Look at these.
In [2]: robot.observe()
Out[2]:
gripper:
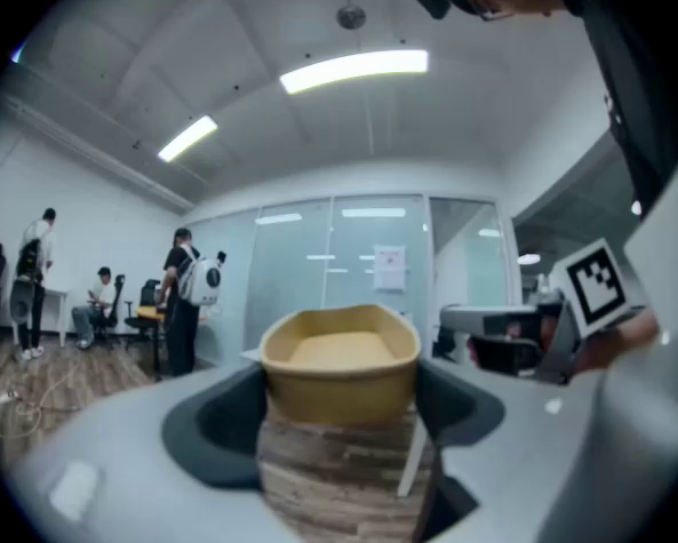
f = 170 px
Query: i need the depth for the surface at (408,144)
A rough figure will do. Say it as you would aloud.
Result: one hundred ninety-eight centimetres
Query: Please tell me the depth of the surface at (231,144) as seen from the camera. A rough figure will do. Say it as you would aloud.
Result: two hundred thirty-one centimetres
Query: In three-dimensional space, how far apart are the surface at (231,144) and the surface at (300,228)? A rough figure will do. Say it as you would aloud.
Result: two hundred eighteen centimetres
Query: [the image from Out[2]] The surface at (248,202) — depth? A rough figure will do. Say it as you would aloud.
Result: two hundred thirty-nine centimetres
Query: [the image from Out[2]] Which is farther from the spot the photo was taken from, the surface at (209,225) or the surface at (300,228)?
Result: the surface at (209,225)
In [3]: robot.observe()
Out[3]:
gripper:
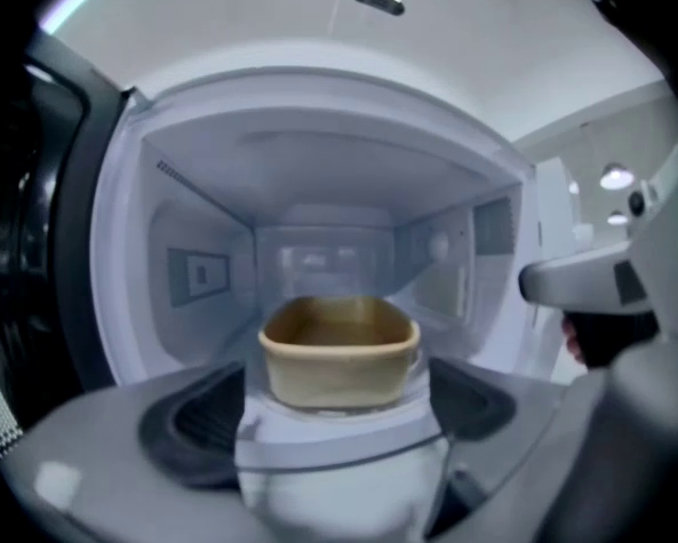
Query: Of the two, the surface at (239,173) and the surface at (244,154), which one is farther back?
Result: the surface at (239,173)
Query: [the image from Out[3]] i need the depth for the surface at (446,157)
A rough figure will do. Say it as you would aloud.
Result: ten centimetres
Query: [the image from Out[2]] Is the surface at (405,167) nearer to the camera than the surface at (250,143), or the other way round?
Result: the surface at (405,167)
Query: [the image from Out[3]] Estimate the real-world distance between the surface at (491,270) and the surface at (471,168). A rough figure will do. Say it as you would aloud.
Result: ten centimetres
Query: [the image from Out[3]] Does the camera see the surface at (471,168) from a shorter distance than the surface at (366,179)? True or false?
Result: true
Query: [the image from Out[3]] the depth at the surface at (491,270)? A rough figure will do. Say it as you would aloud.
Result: fourteen centimetres
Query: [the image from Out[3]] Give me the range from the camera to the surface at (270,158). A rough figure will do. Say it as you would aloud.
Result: ten centimetres
